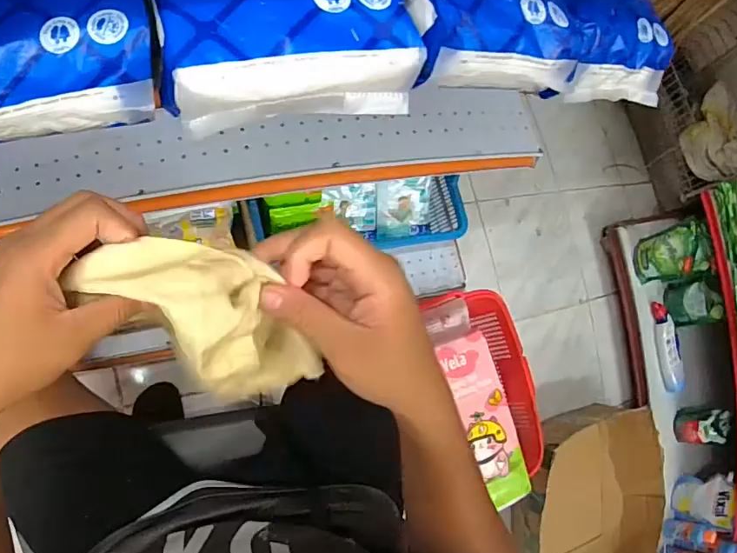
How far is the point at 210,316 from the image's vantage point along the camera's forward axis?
25.5 cm

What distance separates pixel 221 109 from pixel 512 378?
92.0cm

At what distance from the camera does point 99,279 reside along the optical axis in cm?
24.4

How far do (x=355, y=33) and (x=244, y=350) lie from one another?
203mm

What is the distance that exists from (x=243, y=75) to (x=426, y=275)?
0.765 meters

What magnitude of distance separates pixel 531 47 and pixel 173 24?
0.862 ft

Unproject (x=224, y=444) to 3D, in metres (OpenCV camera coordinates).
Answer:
(-0.164, 0.199, 0.590)

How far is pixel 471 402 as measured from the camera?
879 mm

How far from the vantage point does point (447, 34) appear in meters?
0.324

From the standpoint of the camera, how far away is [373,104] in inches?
13.67

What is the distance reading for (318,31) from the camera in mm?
298

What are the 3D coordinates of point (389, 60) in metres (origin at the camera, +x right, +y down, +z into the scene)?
(0.020, -0.133, 0.316)

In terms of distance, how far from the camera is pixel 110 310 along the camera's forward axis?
247 millimetres

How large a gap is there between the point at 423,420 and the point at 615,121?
64.63 inches

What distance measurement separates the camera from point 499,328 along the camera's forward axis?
41.34 inches

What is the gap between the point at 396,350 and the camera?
296 millimetres

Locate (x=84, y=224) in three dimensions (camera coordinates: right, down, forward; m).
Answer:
(-0.135, -0.027, 0.230)
